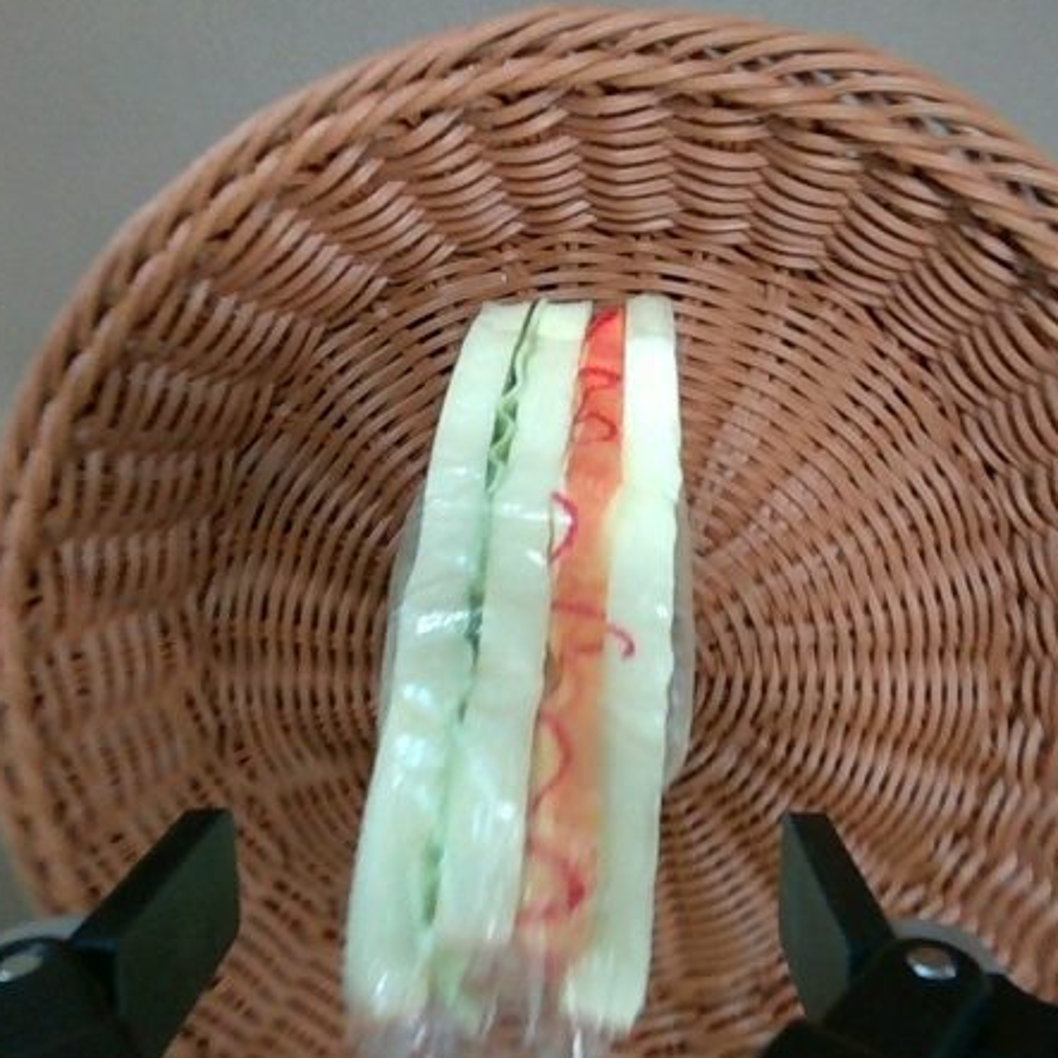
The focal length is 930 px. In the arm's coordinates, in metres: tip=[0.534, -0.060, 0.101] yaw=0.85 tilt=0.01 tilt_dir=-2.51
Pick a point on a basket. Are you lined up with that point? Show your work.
Basket: pixel (958, 545)
Going straight down, the gripper lands at: (515, 827)
Error right in the image ≈ 0.111 m
Error up in the image ≈ 0.033 m
Image right, in the arm's axes = (cos(yaw), sin(yaw)) = (cos(0.85), sin(0.85)) = (0.660, 0.751)
Image up, in the arm's axes = (-sin(yaw), cos(yaw)) = (-0.751, 0.660)
Move = error right * image right + error up * image up = 0.111 * (0.660, 0.751) + 0.033 * (-0.751, 0.660) = (0.048, 0.105) m
Goal = tip + move = (0.534, -0.060) + (0.048, 0.105) = (0.582, 0.045) m
Length of the move = sqrt(0.048^2 + 0.105^2) = 0.115 m
Lined up (within 0.02 m)? 0.115 >= 0.02, so no
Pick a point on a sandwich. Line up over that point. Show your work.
Sandwich: pixel (529, 684)
Going straight down, the gripper lands at: (515, 827)
Error right in the image ≈ 0.003 m
Error up in the image ≈ 0.027 m
Image right, in the arm's axes = (cos(yaw), sin(yaw)) = (cos(0.85), sin(0.85)) = (0.660, 0.751)
Image up, in the arm's axes = (-sin(yaw), cos(yaw)) = (-0.751, 0.660)
Move = error right * image right + error up * image up = 0.003 * (0.660, 0.751) + 0.027 * (-0.751, 0.660) = (-0.018, 0.020) m
Goal = tip + move = (0.534, -0.060) + (-0.018, 0.020) = (0.516, -0.040) m
Length of the move = sqrt((-0.018)^2 + 0.020^2) = 0.027 m
Lined up to begin with (within 0.02 m)? 0.027 >= 0.02, so no
